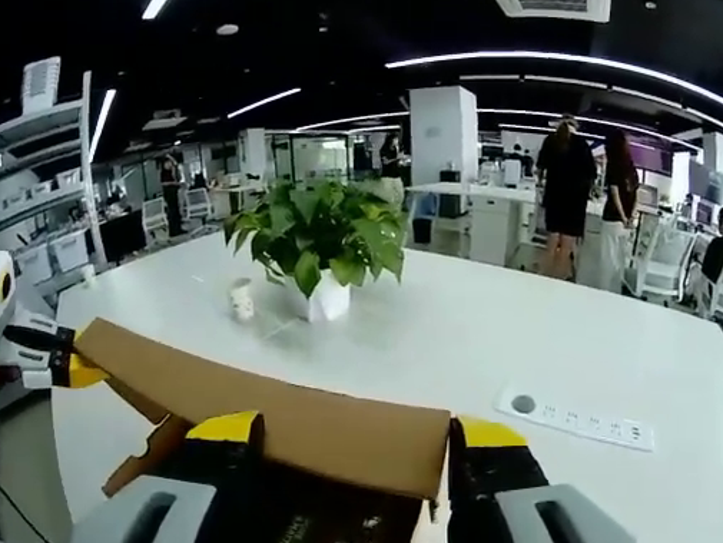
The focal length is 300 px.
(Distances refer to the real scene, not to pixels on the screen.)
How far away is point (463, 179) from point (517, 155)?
1493 millimetres

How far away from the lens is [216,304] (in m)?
0.750

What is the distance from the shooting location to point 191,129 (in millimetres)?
5054

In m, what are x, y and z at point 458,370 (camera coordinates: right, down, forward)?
(0.169, 0.170, 0.487)

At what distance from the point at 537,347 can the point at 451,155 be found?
16.934 ft

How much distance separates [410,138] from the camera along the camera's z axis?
535.0 cm

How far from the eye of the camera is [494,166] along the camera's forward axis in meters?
4.826

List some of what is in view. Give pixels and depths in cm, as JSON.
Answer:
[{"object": "white power-socket strip", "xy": [579, 417], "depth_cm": 33.8}]

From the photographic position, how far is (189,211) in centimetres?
467.1

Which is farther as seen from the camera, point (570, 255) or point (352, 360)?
point (570, 255)

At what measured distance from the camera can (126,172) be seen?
172.11 inches

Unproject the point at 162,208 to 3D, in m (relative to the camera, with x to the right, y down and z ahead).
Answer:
(-3.361, -1.087, 4.259)

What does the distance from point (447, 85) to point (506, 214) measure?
3321mm

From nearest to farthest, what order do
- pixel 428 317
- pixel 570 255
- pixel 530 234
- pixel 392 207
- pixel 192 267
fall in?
pixel 392 207 < pixel 428 317 < pixel 192 267 < pixel 570 255 < pixel 530 234

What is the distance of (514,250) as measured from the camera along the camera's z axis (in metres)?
3.086

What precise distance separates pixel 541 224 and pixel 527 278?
202.5cm

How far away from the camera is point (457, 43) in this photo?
113.70 inches
